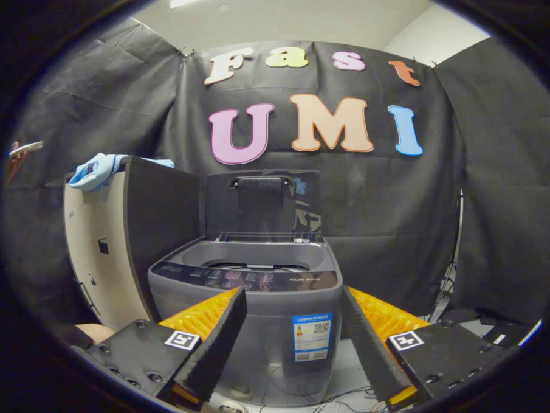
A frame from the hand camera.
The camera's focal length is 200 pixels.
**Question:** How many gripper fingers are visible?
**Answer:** Two

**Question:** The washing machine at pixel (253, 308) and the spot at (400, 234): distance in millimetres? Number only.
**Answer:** 746

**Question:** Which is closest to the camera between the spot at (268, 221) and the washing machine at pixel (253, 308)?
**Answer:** washing machine at pixel (253, 308)

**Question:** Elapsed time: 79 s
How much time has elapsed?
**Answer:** 79 seconds

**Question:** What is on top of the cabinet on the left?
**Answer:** A light blue cloth

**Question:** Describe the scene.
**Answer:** A dark grey top-loading washing machine stands with its lid open in front of a black curtain. Colourful letters on the curtain spell "Fast UMI", and a cabinet with a light blue cloth on top is to the left. Two gripper fingers with yellow parts reach in from the bottom of the view.

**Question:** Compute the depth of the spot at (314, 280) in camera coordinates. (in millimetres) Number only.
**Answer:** 296

